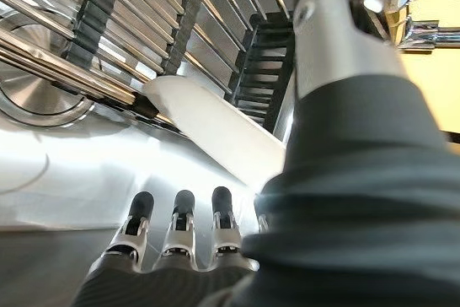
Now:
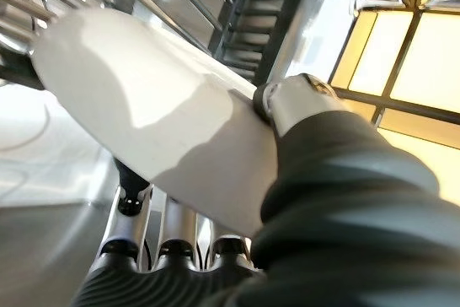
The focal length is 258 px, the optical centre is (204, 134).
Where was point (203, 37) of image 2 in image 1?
[224, 78]
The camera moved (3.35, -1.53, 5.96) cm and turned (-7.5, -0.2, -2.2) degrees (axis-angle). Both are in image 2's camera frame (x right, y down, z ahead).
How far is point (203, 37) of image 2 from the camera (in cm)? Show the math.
In image 1: (224, 78)
Lens distortion: small
With the camera's turn undone = (224, 78) rotated by (7.5, 0.2, 2.2) degrees = (229, 42)
Shift in x = 229 - 203 = 26 px
Pixels from centre = 229 - 204 = 25 px
Depth = (focal length * move right - pixels from centre * move ahead) / shift = (258 * 3.35 - 25 * 5.96) / 26 = (864.3 - 149) / 26 = 715.3 / 26 = 27.5 cm
